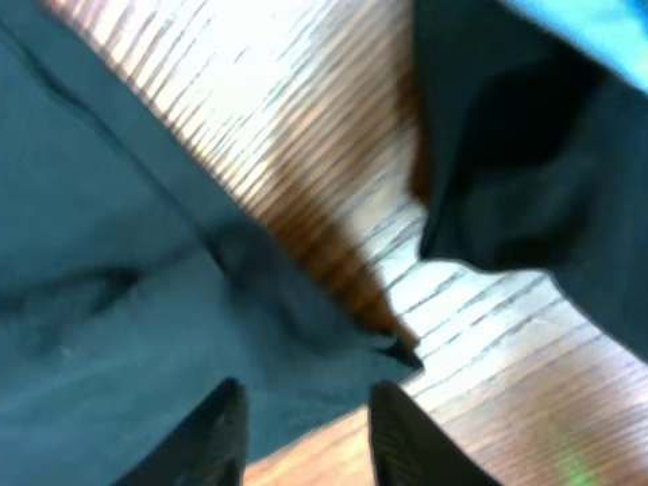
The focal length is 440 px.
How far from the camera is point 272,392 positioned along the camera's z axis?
6.40 inches

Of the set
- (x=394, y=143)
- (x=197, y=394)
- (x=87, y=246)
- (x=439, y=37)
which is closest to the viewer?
(x=439, y=37)

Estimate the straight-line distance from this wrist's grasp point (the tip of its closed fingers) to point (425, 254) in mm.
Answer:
50

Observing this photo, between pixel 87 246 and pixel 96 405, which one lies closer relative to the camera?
pixel 87 246

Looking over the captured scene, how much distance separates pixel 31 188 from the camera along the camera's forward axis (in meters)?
0.13

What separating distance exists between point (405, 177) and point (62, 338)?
0.13m

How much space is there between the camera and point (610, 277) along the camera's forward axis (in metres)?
0.11

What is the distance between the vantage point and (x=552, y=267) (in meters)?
0.10

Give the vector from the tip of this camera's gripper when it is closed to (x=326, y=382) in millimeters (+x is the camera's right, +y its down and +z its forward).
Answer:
(5, 16, 63)

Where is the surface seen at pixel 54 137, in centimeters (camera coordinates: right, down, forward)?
(-7.9, -3.1, 12.5)

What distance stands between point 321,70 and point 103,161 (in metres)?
0.07

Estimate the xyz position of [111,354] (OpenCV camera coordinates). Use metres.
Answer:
(-0.078, 0.041, 0.157)

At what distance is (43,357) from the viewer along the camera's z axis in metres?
0.16

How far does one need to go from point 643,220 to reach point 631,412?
8.5 cm

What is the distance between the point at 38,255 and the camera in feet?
0.47

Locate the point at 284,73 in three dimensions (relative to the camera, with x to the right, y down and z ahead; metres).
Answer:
(-0.010, -0.044, 0.113)

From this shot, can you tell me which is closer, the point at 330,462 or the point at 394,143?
the point at 394,143

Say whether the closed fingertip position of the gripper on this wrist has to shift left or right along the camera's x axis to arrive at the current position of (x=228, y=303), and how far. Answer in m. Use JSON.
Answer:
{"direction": "left", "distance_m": 0.028}

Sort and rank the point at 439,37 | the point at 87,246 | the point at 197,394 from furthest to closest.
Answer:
the point at 197,394 > the point at 87,246 > the point at 439,37

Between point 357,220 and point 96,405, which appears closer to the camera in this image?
point 357,220

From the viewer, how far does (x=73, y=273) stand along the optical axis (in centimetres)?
14.6

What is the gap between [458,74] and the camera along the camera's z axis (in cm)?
10.3

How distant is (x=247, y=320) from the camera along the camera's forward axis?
0.15 metres

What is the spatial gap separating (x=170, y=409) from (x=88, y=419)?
37 millimetres

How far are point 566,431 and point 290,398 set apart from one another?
0.10m

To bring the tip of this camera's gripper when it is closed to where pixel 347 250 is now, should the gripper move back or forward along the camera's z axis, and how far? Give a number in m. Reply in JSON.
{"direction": "forward", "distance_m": 0.041}
